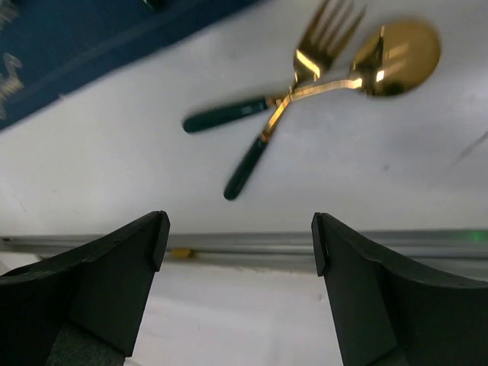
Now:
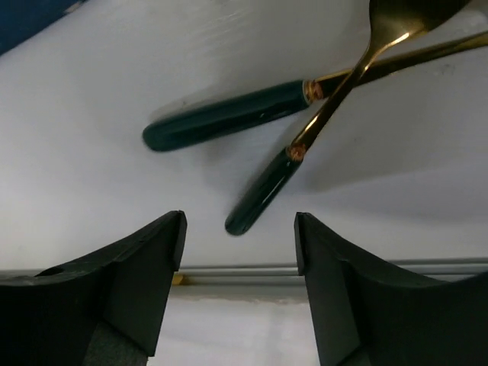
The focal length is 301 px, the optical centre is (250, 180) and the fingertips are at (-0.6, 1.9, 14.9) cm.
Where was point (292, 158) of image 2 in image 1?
[262, 142]
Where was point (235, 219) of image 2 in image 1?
[230, 187]
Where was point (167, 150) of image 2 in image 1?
[195, 133]
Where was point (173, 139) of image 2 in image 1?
[199, 124]
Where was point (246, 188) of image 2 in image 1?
[237, 163]
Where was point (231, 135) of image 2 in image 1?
[229, 126]
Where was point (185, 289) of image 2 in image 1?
[191, 260]
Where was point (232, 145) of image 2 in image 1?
[230, 132]
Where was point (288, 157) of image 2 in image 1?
[260, 141]
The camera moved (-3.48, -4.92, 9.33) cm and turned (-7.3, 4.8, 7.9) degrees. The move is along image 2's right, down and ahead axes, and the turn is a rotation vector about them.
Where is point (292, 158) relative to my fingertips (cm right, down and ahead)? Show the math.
Match in image 1: (262, 142)
Lens distortion: small
Without the rotation = (262, 142) rotated by (7.3, -4.8, -7.9) degrees = (229, 103)
Disparity in x = 229 − 292 = -63 px
Pixels from centre = 229 − 250 = -21 px
Depth = (focal length × move right − pixels from centre × move ahead) ÷ disparity = (301 × (-3.48) − (-21) × 9.33) ÷ (-63) = (-1047.48 − (-195.93)) ÷ (-63) = -851.55 ÷ (-63) = 13.5 cm
Right of the camera = (x − centre x) × depth ÷ focal length = (292 − 250) × 13.5 ÷ 301 = 1.9 cm
Down from the camera = (y − centre y) × depth ÷ focal length = (158 − 180) × 13.5 ÷ 301 = -1.0 cm
From the fingertips = (right, down, depth) − fingertips = (1.9, -1.0, 13.5) − (-0.6, 1.9, 14.9) = (2.5, -2.9, -1.4) cm
Between the fingers? no
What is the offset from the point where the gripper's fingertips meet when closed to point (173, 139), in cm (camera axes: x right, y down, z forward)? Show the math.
Match in image 1: (199, 124)
Lens distortion: small
Without the rotation = (199, 124) rotated by (7.3, -4.8, -7.9) degrees = (160, 92)
Disparity in y = 92 − 139 = -47 px
Pixels from centre = 92 − 180 = -88 px
Depth = (focal length × move down − pixels from centre × move ahead) ÷ disparity = (301 × (-4.92) − (-88) × 9.33) ÷ (-47) = (-1480.92 − (-821.04)) ÷ (-47) = -659.88 ÷ (-47) = 14.0 cm
Right of the camera = (x − centre x) × depth ÷ focal length = (173 − 250) × 14.0 ÷ 301 = -3.6 cm
Down from the camera = (y − centre y) × depth ÷ focal length = (139 − 180) × 14.0 ÷ 301 = -1.9 cm
From the fingertips = (right, down, depth) − fingertips = (-3.6, -1.9, 14.0) − (-0.6, 1.9, 14.9) = (-3.0, -3.8, -0.9) cm
Between the fingers? no
